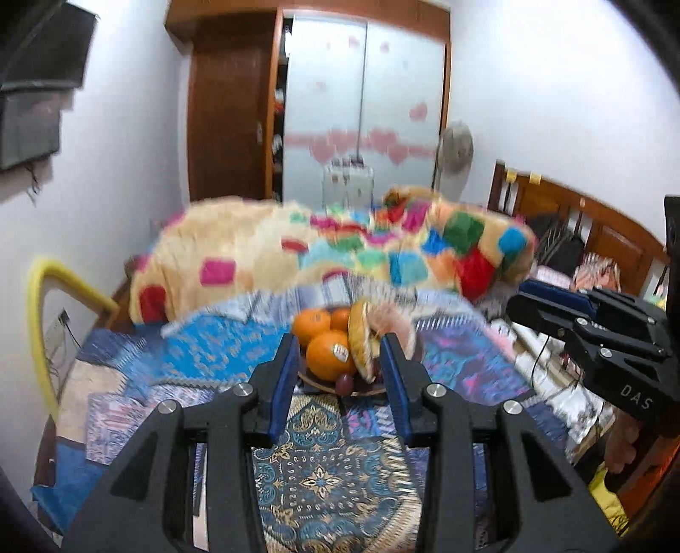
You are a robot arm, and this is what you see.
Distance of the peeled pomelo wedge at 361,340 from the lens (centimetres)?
About 27.9 cm
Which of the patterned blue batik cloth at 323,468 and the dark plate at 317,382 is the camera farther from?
The dark plate
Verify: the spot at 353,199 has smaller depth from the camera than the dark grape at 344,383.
No
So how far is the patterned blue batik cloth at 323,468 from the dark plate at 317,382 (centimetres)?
About 10.7 cm
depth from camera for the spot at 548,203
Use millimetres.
About 1097 mm
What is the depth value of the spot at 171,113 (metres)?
About 1.743 m
